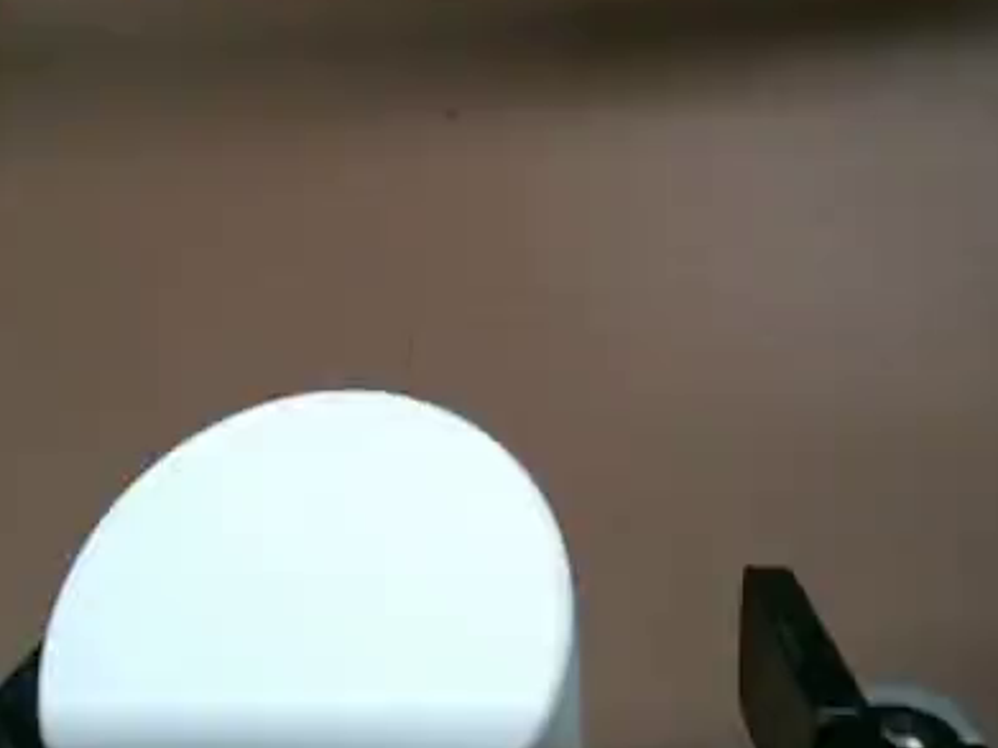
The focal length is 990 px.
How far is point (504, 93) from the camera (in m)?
0.47
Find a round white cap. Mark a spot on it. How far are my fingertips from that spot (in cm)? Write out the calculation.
Where the fingertips would meet: pixel (460, 583), depth ≈ 15.6 cm
Round white cap: pixel (312, 642), depth ≈ 10.7 cm
Ahead = object depth − fingertip depth = 10.7 − 15.6 = -4.9 cm
Right of the fingertips ≈ -1.3 cm
Down from the fingertips ≈ -1.0 cm
Straight-line distance = √(ahead² + right² + down²) = √((-4.9)² + (-1.3)² + (-1.0)²) = 5.2 cm
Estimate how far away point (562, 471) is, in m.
0.32
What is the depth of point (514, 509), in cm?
11.6
